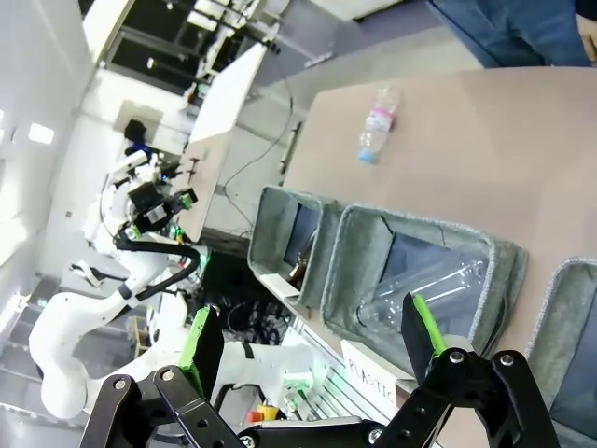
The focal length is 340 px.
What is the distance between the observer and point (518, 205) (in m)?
0.412

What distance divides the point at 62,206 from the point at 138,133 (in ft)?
5.747

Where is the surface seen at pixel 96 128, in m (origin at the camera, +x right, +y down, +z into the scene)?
(-3.215, -1.633, 4.597)

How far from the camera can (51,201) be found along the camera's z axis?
4449 mm

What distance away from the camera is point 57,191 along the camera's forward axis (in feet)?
14.698

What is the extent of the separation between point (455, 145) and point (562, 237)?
25.1 cm

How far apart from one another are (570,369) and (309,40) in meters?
3.828

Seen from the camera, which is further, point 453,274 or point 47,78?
point 47,78

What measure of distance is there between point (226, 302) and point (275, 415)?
4.082ft

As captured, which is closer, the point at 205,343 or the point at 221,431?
the point at 221,431

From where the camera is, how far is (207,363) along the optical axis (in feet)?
0.428

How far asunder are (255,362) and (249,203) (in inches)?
57.43

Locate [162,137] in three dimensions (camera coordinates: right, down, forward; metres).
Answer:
(-2.219, -1.524, 5.139)

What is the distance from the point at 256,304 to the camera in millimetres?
2062

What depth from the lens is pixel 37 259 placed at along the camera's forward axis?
433.1 cm

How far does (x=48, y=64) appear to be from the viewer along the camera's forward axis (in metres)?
2.517

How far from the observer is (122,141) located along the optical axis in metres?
4.851

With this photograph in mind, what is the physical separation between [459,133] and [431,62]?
1607 mm

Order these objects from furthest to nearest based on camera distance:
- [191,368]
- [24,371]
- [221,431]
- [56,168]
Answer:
[56,168]
[24,371]
[191,368]
[221,431]

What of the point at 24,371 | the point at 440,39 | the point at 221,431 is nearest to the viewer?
the point at 221,431

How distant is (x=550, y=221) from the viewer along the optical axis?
364 millimetres

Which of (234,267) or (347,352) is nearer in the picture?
(347,352)

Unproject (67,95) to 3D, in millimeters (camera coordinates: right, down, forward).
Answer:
(-3129, -1832, 3604)
